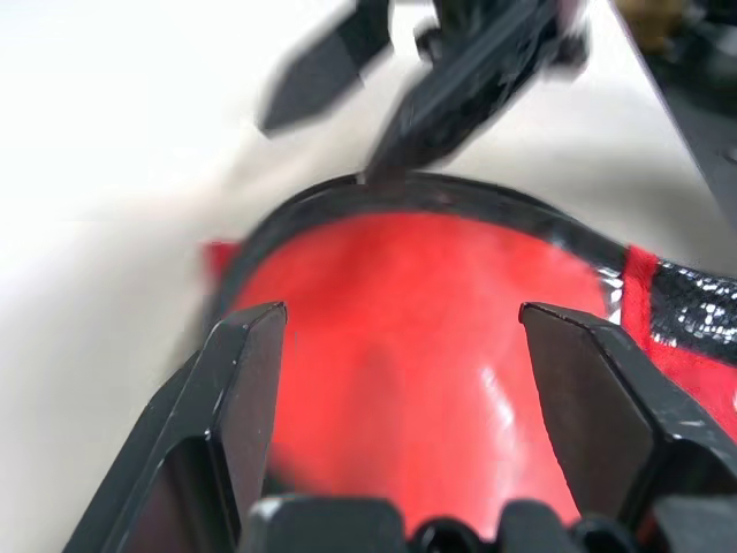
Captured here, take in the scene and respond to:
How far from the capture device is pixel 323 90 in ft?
0.608

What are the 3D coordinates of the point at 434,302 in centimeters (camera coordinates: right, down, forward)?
(2.8, 0.9, 18.5)

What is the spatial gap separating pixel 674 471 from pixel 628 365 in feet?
0.051

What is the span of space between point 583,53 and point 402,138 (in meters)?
0.095

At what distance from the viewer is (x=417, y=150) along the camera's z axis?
13.5 centimetres

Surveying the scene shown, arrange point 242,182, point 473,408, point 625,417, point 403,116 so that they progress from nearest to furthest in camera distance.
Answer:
point 625,417 < point 403,116 < point 473,408 < point 242,182

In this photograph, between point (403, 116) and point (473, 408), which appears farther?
point (473, 408)

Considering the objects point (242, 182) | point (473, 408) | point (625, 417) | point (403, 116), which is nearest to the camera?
point (625, 417)

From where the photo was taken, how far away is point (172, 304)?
185 mm

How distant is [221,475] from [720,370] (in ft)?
0.714

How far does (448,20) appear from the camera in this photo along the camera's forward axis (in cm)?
14.7

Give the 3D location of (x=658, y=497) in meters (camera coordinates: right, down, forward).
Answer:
(0.040, 0.030, 0.062)

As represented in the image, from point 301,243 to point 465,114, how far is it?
0.286 ft

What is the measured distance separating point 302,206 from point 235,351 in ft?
0.450

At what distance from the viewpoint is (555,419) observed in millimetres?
86

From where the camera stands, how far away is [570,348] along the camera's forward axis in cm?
8.2

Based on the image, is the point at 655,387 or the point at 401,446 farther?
the point at 401,446

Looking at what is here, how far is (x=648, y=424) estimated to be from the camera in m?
0.061

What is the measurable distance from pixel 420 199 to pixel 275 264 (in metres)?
0.074

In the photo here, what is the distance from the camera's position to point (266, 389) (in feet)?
0.266

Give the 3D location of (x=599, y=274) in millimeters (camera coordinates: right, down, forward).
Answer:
(107, -3, 207)

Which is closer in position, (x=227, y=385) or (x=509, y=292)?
(x=227, y=385)

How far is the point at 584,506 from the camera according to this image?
73 mm
